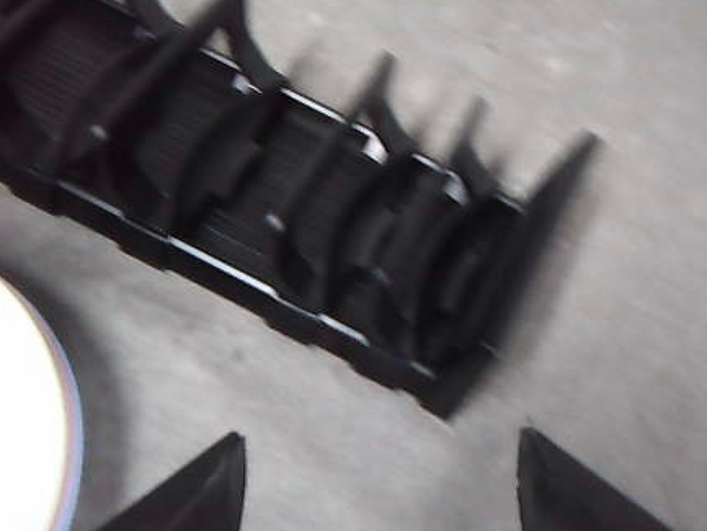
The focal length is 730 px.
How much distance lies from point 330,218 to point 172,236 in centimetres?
7.3

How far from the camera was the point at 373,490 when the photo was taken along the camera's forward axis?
0.310 meters

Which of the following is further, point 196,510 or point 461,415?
point 461,415

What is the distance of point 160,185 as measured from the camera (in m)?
0.333

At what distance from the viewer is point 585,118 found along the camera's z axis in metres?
0.427

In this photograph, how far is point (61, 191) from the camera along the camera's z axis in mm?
338

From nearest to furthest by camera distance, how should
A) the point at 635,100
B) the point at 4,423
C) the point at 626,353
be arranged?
the point at 4,423, the point at 626,353, the point at 635,100

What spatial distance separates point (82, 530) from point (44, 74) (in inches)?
8.84

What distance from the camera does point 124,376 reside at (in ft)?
1.050

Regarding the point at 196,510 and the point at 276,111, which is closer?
the point at 196,510

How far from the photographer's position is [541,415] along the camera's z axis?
13.19 inches

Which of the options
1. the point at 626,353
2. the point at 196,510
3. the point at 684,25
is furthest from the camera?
the point at 684,25

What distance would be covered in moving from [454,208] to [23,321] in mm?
197

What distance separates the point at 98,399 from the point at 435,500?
5.84 inches

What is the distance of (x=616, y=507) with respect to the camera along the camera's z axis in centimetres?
9.1

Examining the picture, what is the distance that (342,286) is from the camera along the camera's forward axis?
1.094 feet

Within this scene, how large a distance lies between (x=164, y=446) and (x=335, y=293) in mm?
97

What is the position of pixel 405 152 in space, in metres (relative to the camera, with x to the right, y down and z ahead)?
(0.026, -0.056, 0.364)

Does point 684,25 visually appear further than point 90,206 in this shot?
Yes

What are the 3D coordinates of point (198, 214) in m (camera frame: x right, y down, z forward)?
(-0.073, -0.024, 0.349)

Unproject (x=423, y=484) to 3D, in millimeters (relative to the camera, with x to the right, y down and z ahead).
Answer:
(30, 94, 313)

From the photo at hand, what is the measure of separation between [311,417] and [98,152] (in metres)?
0.140

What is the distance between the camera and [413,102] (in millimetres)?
416
